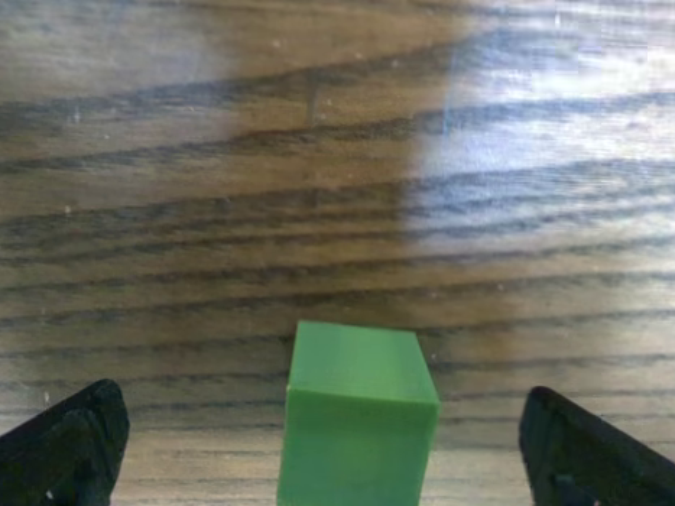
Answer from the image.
- gap fingertips the small green plastic cube located at [356, 412]: 2 cm
